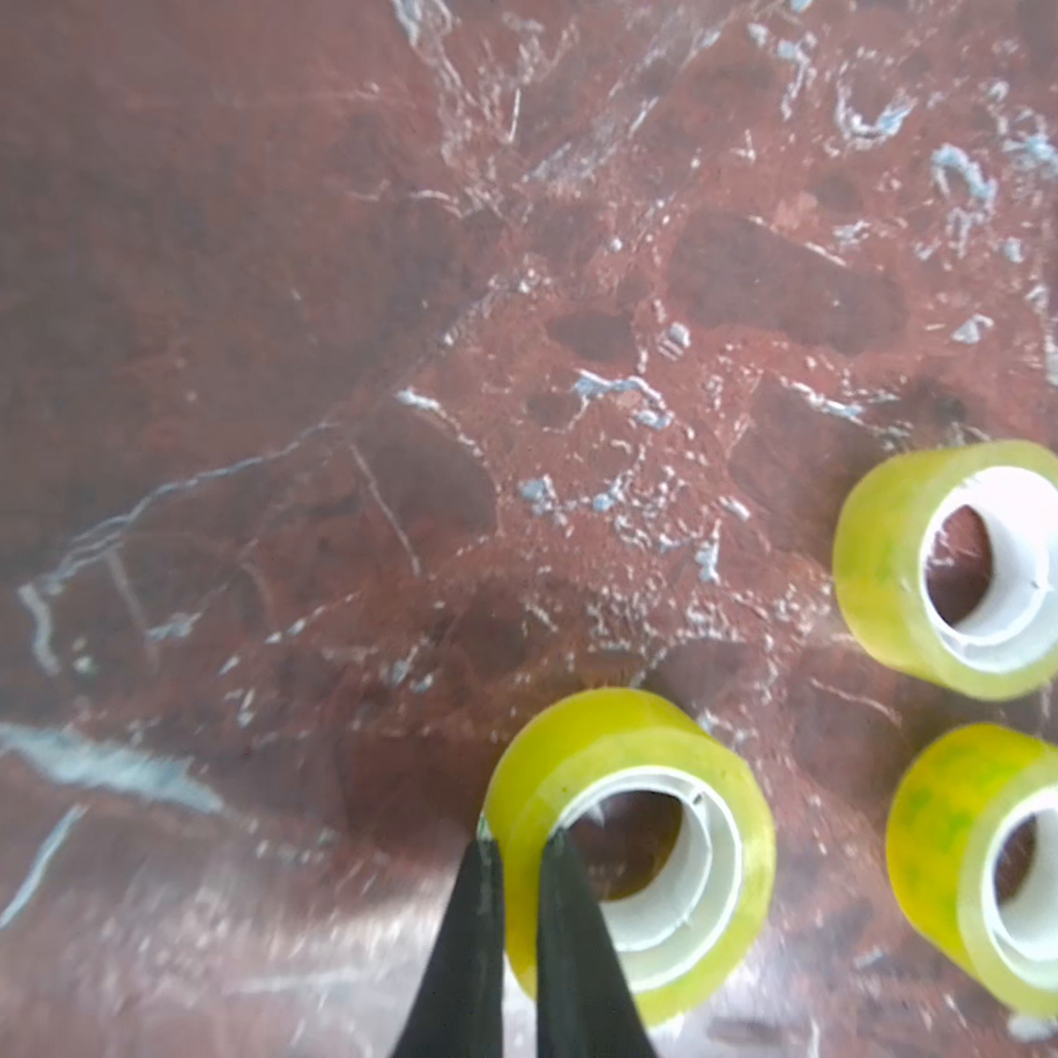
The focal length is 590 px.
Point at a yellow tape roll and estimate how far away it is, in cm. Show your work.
Position in the image: (992, 655)
Endpoints: (954, 449), (987, 699)
Apparent size = √((987 - 954)² + (699 - 449)²) = 252 px
Physical size ≈ 4.4 cm
Distance = focal length × physical size / apparent size = 590 × 4.4 / 252 = 10.3 cm
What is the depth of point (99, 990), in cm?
10.3
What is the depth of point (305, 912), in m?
0.108
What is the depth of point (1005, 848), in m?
0.131
